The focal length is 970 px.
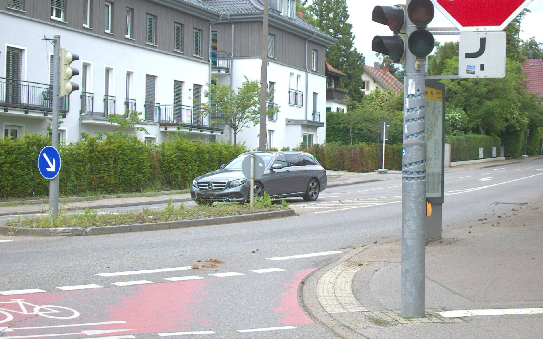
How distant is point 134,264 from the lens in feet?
42.7

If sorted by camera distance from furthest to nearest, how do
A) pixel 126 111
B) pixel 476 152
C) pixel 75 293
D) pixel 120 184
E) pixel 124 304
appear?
pixel 476 152 > pixel 126 111 > pixel 120 184 > pixel 75 293 > pixel 124 304

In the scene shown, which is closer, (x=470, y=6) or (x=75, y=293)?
(x=470, y=6)

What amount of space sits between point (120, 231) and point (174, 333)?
30.2 feet

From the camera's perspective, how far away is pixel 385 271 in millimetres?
12473

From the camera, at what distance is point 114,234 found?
17183 mm

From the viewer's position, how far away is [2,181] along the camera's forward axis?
29.5 m

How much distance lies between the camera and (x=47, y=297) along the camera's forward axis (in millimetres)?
10014

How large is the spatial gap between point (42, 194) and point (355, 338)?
24.1m

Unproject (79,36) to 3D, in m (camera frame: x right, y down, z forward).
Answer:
(-8.19, -5.58, 41.85)

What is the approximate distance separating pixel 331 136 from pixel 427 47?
60.9 meters

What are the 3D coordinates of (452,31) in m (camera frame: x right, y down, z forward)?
(1.74, -1.27, 9.22)

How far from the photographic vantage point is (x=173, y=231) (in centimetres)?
1815

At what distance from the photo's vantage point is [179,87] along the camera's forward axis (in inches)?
1966

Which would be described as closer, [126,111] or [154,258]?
[154,258]

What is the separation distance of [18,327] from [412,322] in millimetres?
3507

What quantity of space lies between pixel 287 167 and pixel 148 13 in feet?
75.6

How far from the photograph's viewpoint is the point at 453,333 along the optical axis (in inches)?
335

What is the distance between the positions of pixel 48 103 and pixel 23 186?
33.7 ft

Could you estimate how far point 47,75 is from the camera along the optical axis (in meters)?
39.8

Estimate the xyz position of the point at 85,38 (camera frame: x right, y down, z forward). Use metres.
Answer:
(-8.03, -5.51, 42.25)

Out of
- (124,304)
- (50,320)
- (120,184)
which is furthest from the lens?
(120,184)

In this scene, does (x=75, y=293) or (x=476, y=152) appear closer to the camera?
(x=75, y=293)
